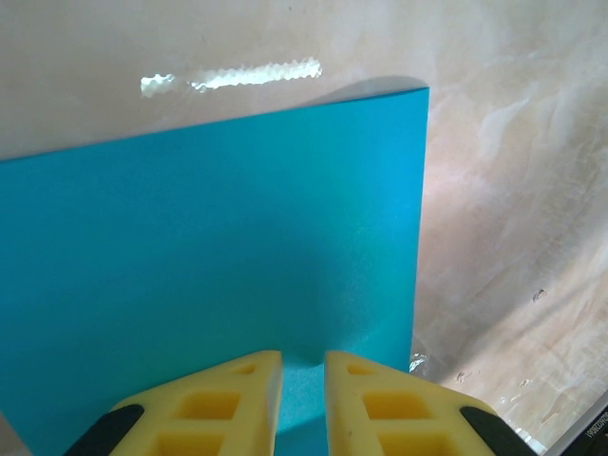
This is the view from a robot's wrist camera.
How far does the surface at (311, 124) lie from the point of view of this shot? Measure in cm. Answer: Approximately 7.1 centimeters
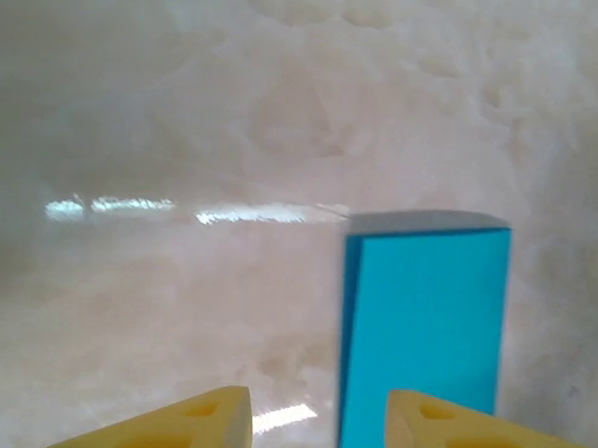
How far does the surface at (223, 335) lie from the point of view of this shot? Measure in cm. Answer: Approximately 14.5 centimeters
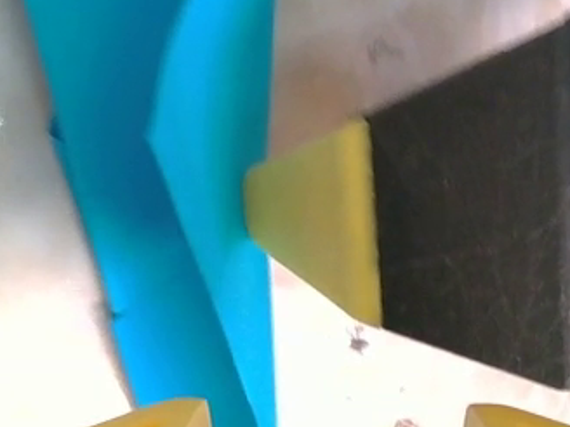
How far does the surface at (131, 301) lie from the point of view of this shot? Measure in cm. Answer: Approximately 14.4 centimeters
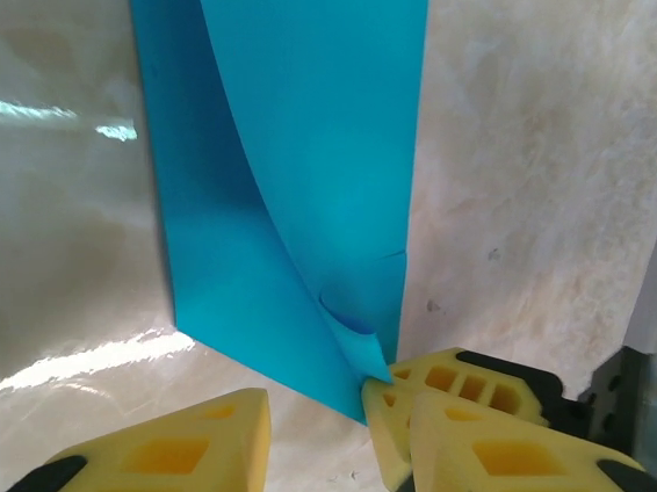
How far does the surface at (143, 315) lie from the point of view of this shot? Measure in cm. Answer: Approximately 11.2 centimeters
